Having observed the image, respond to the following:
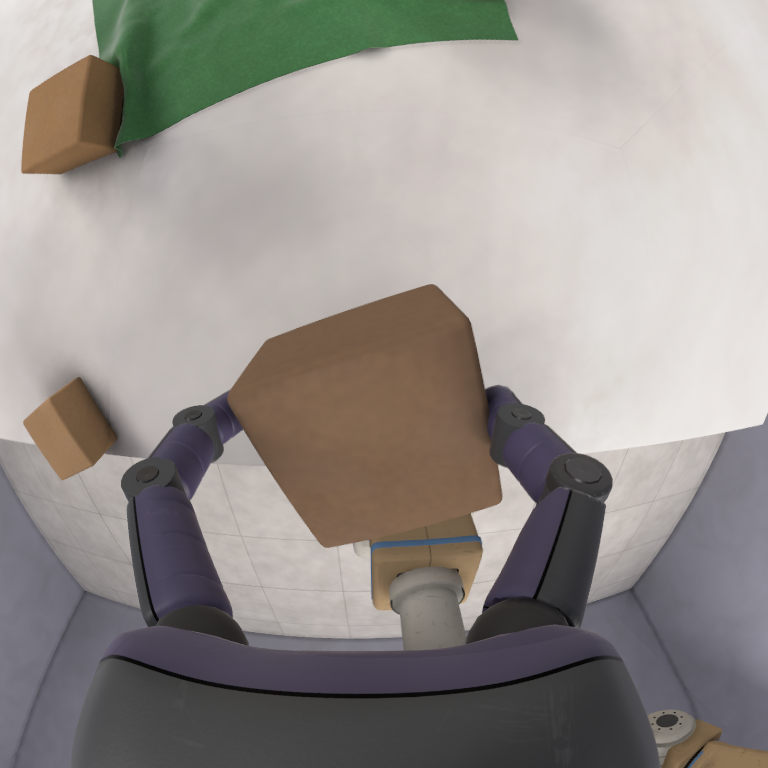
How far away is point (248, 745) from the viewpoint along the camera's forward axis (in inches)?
0.75

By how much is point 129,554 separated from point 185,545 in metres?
2.560

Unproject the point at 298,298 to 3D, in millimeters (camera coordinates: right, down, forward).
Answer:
(-72, -72, 283)

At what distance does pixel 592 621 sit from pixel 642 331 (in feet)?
10.035

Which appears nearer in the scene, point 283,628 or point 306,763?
point 306,763

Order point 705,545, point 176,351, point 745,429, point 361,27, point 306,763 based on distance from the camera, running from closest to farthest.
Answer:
point 306,763 → point 361,27 → point 176,351 → point 745,429 → point 705,545

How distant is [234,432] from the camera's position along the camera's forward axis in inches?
4.78

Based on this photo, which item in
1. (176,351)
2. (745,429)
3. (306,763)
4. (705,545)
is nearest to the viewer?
(306,763)

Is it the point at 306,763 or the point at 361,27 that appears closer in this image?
the point at 306,763

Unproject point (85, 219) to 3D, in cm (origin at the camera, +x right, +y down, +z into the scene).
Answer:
(-29.5, -16.3, 22.8)

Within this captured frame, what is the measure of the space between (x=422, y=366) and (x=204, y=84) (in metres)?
0.311

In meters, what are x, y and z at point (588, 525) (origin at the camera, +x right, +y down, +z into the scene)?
(0.046, 0.032, 0.065)

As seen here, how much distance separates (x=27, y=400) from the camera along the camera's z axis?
0.996ft

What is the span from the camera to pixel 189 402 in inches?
12.55

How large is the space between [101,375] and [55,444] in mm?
102

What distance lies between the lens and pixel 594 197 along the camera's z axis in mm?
252

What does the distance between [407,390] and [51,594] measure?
3.602m

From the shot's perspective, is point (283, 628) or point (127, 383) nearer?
point (127, 383)

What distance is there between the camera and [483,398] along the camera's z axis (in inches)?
4.65

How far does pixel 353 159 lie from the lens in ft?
0.778

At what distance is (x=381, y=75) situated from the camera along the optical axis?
20.5cm

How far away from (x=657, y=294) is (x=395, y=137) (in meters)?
0.313

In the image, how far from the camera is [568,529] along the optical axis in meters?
0.064
